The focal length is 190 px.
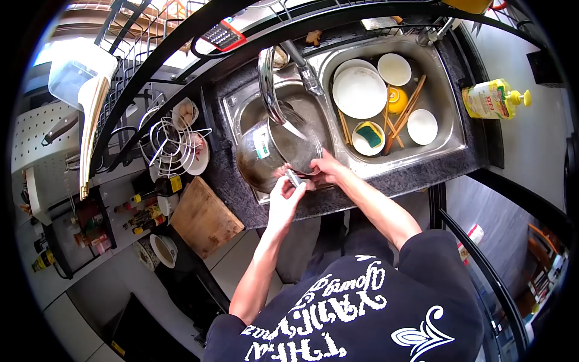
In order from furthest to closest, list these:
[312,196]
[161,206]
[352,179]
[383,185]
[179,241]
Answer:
[179,241] > [161,206] > [312,196] > [383,185] > [352,179]

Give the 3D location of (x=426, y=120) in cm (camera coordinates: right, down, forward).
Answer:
(48.1, -22.2, 53.9)

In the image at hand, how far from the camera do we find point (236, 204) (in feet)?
2.281

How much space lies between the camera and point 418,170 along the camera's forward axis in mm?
493

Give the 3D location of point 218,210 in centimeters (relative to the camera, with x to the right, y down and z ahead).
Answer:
(-30.4, 11.8, 67.4)

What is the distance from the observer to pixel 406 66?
506 mm

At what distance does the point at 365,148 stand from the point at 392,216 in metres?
0.358

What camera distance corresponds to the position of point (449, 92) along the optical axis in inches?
16.22

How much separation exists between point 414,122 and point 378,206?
40.5 cm

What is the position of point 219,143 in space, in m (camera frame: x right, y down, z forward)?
(-0.252, -0.120, 0.565)

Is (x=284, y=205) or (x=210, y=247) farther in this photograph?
(x=210, y=247)

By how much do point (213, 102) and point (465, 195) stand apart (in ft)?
6.268

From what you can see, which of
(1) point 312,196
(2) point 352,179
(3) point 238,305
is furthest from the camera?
(1) point 312,196

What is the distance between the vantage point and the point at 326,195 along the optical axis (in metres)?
0.596

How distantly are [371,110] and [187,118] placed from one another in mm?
688

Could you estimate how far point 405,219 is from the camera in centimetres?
33.7

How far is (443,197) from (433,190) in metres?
0.145

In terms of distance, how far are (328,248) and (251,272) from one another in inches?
14.27

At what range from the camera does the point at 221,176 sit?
2.238ft

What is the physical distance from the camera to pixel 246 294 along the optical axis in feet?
1.048

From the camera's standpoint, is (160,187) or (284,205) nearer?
(284,205)

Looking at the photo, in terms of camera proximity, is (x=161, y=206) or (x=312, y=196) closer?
(x=312, y=196)

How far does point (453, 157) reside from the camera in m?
0.444
